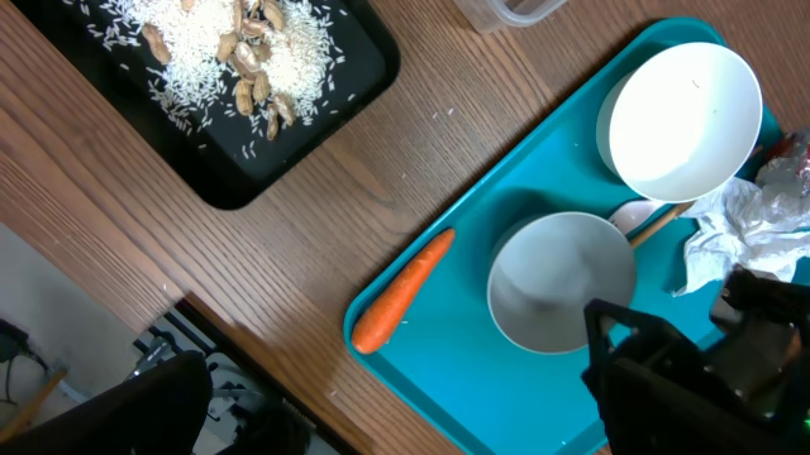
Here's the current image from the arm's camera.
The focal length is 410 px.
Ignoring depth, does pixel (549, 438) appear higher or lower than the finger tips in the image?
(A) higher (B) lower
(B)
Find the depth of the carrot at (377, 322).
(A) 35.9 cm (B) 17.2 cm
(A)
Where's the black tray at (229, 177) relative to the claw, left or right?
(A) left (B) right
(A)
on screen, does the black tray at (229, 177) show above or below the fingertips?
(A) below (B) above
(B)
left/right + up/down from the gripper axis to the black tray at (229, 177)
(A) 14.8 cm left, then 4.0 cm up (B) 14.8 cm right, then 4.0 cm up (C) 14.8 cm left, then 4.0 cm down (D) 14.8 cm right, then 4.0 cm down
(C)
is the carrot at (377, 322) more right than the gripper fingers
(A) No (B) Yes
(A)
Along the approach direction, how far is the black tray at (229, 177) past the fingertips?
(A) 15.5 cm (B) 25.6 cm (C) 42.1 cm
(B)
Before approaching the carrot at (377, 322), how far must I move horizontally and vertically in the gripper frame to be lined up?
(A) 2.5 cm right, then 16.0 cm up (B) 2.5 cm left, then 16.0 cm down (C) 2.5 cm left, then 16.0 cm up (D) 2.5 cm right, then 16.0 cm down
(B)
